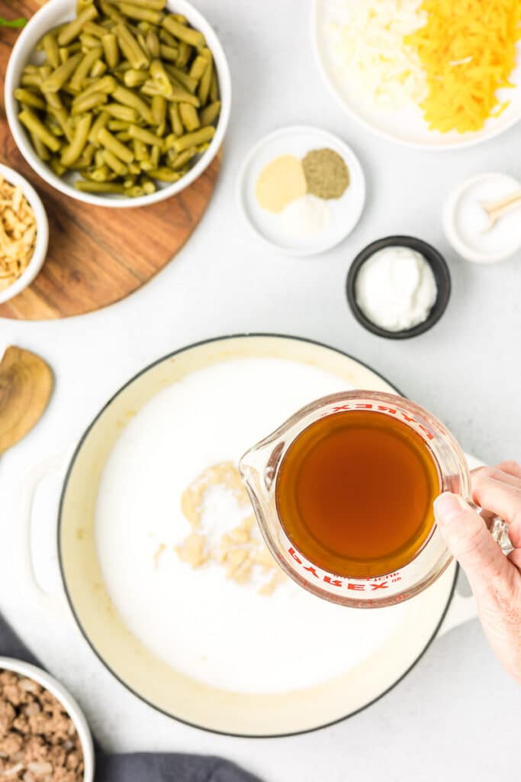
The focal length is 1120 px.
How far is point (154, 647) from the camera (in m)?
0.788
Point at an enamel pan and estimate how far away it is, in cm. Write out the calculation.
Location: (155, 670)
Edges: (120, 391), (311, 728)
Apparent size = √((311 - 120)² + (728 - 391)²) = 387 px
Real size ≈ 26.7 cm
Distance = focal length × real size / apparent size = 1120 × 26.7 / 387 = 77.3 cm
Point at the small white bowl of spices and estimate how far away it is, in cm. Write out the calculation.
Location: (300, 189)
Edges: (260, 140), (343, 237)
Apparent size = √((343 - 260)² + (237 - 140)²) = 128 px
Real size ≈ 9.0 cm
Distance = focal length × real size / apparent size = 1120 × 9.0 / 128 = 78.8 cm
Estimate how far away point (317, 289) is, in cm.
79.4
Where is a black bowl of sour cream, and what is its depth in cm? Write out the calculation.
Location: (398, 287)
Edges: (354, 315), (444, 259)
Apparent size = √((444 - 354)² + (315 - 259)²) = 106 px
Real size ≈ 7.3 cm
Distance = focal length × real size / apparent size = 1120 × 7.3 / 106 = 77.1 cm
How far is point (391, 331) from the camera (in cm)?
76.9
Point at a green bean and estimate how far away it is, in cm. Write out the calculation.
Location: (172, 95)
Edges: (142, 86), (200, 104)
Apparent size = √((200 - 142)² + (104 - 86)²) = 61 px
Real size ≈ 4.0 cm
Distance = focal length × real size / apparent size = 1120 × 4.0 / 61 = 73.4 cm
